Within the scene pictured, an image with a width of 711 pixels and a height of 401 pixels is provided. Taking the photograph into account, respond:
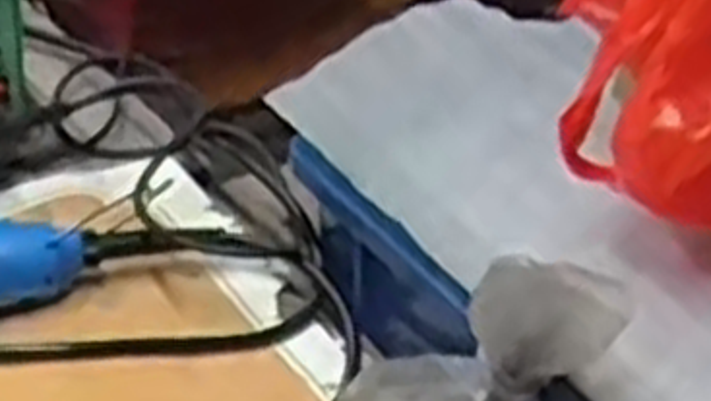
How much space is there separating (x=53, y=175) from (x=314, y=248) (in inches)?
6.27

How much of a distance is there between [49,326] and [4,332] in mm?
20

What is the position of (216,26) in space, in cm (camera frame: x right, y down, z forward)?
(-10.8, -13.6, 111.6)

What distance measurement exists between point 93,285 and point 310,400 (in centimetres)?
12.5

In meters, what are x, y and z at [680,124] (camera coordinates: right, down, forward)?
(0.108, -0.025, 0.497)

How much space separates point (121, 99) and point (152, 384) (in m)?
0.246

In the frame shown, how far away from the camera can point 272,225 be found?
2.417 ft

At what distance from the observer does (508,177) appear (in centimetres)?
60.7

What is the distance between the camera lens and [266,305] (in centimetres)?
66.8

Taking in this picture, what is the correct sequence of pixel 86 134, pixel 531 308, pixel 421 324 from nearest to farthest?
pixel 531 308, pixel 421 324, pixel 86 134

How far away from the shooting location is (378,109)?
0.645m

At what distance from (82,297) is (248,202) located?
118mm

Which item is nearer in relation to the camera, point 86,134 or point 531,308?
point 531,308

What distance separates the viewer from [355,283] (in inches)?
25.20

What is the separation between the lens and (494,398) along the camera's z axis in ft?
1.637

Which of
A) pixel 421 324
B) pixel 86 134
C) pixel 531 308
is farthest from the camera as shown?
pixel 86 134

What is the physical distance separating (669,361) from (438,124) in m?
0.167

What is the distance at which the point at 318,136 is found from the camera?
0.646 m

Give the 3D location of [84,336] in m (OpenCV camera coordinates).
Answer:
(-0.121, 0.061, 0.638)

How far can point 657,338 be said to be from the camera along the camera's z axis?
52.0 cm

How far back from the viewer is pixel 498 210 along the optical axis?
0.596 metres

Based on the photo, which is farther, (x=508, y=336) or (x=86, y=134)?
(x=86, y=134)

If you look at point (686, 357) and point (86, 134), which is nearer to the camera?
point (686, 357)
